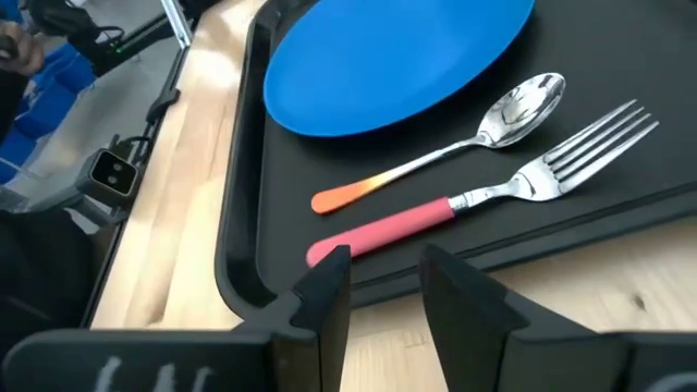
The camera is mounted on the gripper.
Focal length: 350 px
Who's closer to the camera, pixel column 376, row 196 or pixel column 614, row 206?
pixel column 614, row 206
What is the direct line distance between pixel column 525, row 221 and pixel column 601, row 134? No need to be exact. Don't use digits.
six centimetres
Depth-wise, which is further back, pixel column 527, row 134 or pixel column 228, row 61?
pixel column 228, row 61
From the camera's point of view, is pixel column 525, row 221 more than 40 centimetres away?
no
Pixel column 601, row 134 is how far from the camera? No need to be exact. Don't use digits.
eighteen centimetres
